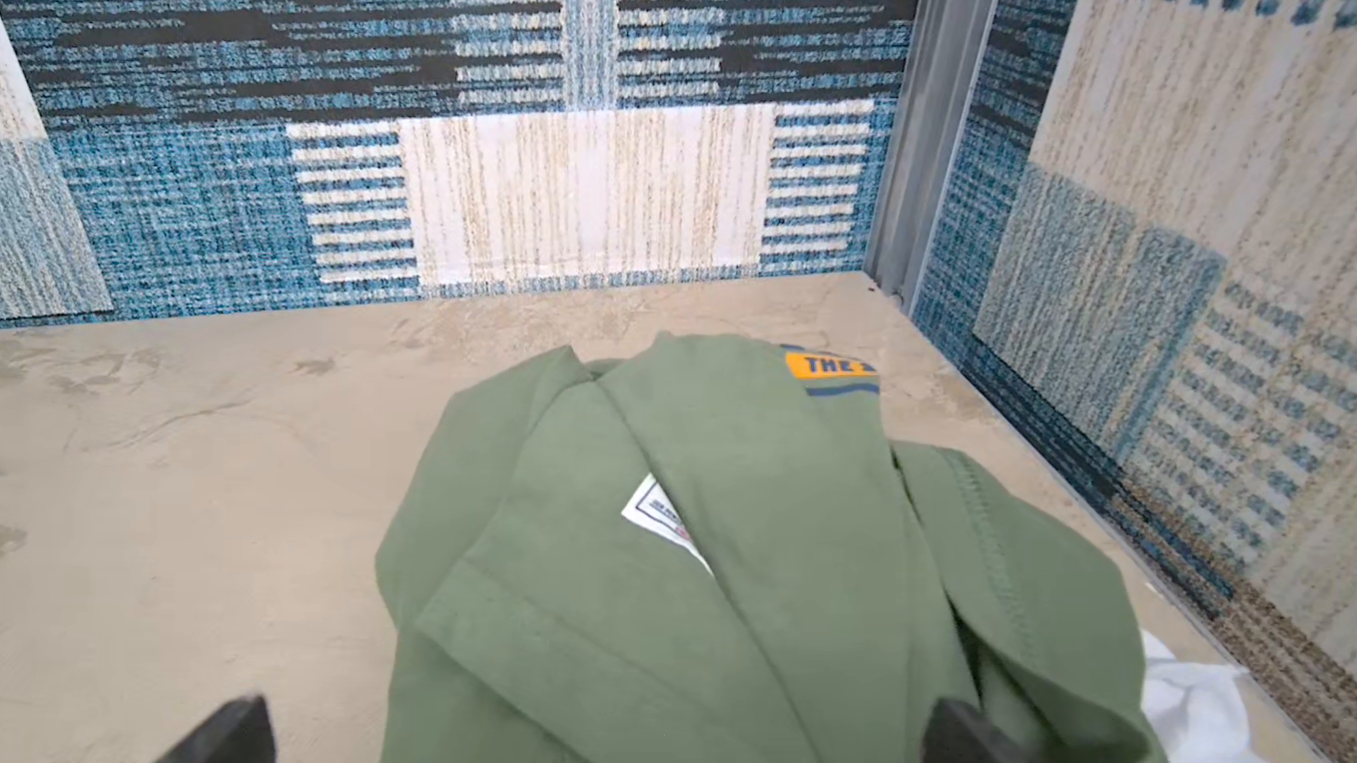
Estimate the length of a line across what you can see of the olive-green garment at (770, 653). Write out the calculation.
True size ~ 19.3 cm
Opposite edges: (395, 653), (1143, 653)
Size in the image = 1143 - 395 = 748 px
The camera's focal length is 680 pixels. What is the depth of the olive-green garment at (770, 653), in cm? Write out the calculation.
Depth = focal length * true size / size in the image = 680 * 19.3 / 748 = 17.5 cm
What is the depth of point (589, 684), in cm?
15.9
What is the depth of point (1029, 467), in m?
0.326
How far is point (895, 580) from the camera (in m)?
0.166
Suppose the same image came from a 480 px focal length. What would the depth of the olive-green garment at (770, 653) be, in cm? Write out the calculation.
Depth = focal length * true size / size in the image = 480 * 19.3 / 748 = 12.4 cm
